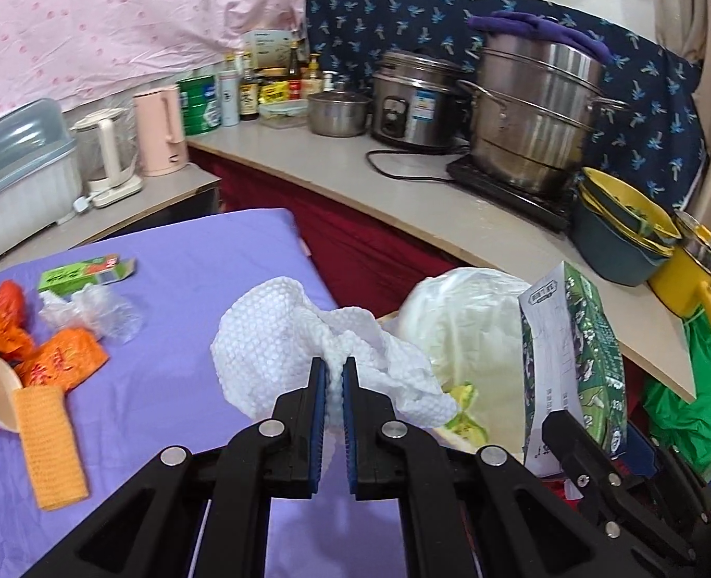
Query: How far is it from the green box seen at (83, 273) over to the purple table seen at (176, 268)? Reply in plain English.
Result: roughly 5.9 inches
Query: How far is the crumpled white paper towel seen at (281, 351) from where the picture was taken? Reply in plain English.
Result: I'd estimate 4.9 inches.
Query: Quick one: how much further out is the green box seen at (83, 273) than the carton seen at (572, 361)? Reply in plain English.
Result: 7.8 inches, approximately.
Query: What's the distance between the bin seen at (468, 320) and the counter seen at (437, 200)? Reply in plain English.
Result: It's about 9.7 inches.
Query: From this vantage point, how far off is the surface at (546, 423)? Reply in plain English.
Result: Looks like 4.8 inches.
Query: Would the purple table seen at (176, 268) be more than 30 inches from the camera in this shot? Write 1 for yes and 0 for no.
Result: 0
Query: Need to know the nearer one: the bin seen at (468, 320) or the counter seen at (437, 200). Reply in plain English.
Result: Should be the bin.
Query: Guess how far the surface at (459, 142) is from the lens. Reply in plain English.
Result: Somewhere near 36.0 inches.
